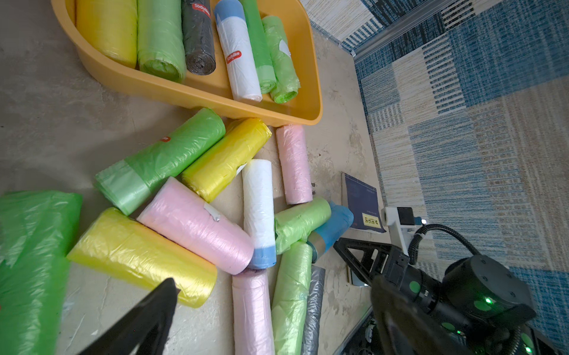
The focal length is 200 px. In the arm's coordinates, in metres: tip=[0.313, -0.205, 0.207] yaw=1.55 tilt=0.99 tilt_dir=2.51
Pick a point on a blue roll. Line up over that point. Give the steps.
Blue roll: at (335, 222)
Spot straight below the gripper: (180, 258)
Offset right in the image ≈ 0.282 m
Offset up in the image ≈ 0.043 m
Image right, in the arm's axes = (cos(yaw), sin(yaw)) = (cos(1.55), sin(1.55)) = (0.021, 1.000)
Image up, in the arm's axes = (-sin(yaw), cos(yaw)) = (-1.000, 0.021)
Move = offset right × image right + offset up × image up = 0.282 × (0.021, 1.000) + 0.043 × (-1.000, 0.021) = (-0.037, 0.283) m
Target = tip + move = (0.313, -0.205) + (-0.037, 0.283) = (0.276, 0.078) m
Length of the move = √((-0.037)² + 0.283²) = 0.285 m
Already lined up (within 0.02 m)? 0.285 ≥ 0.02, so no
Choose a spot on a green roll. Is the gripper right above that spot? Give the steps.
Green roll: at (166, 156)
Spot straight below the gripper: (180, 258)
Offset right in the image ≈ -0.026 m
Offset up in the image ≈ 0.096 m
Image right, in the arm's axes = (cos(yaw), sin(yaw)) = (cos(1.55), sin(1.55)) = (0.021, 1.000)
Image up, in the arm's axes = (-sin(yaw), cos(yaw)) = (-1.000, 0.021)
Move = offset right × image right + offset up × image up = -0.026 × (0.021, 1.000) + 0.096 × (-1.000, 0.021) = (-0.097, -0.024) m
Target = tip + move = (0.313, -0.205) + (-0.097, -0.024) = (0.216, -0.229) m
Length of the move = √((-0.097)² + (-0.024)²) = 0.100 m
Lined up (within 0.02 m)? 0.100 ≥ 0.02, so no
